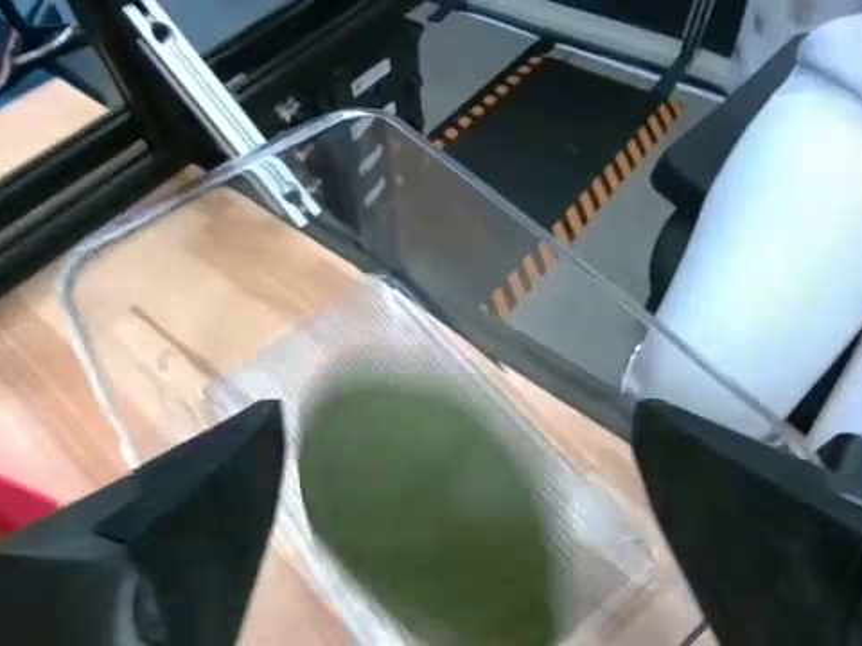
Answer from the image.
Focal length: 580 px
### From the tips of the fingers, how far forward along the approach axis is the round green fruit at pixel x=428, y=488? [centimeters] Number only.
12.8

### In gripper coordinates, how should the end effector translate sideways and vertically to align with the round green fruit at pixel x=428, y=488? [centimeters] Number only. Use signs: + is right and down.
-0.1, 10.4

